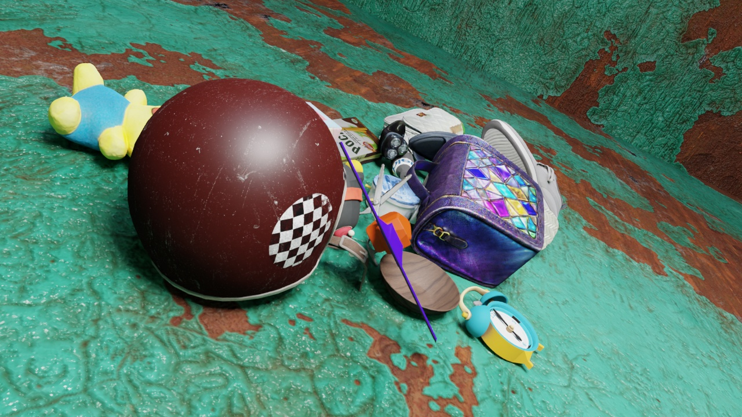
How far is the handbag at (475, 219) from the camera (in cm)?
85.4
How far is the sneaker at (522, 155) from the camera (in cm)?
105.7
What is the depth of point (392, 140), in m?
1.050
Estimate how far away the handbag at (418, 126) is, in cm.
121.9
